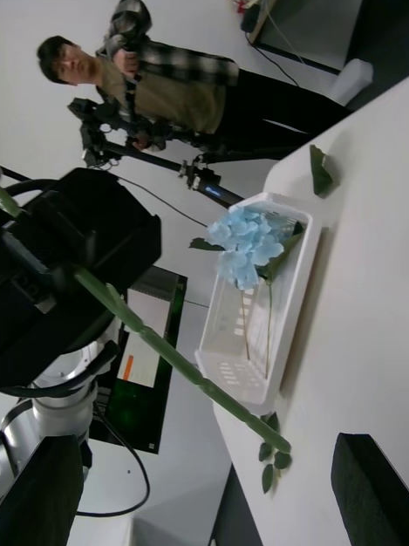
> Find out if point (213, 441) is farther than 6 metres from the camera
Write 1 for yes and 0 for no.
0
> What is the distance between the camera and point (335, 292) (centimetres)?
51.0 centimetres
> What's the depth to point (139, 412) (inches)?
64.1 inches
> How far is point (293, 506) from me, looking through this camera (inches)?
19.1 inches
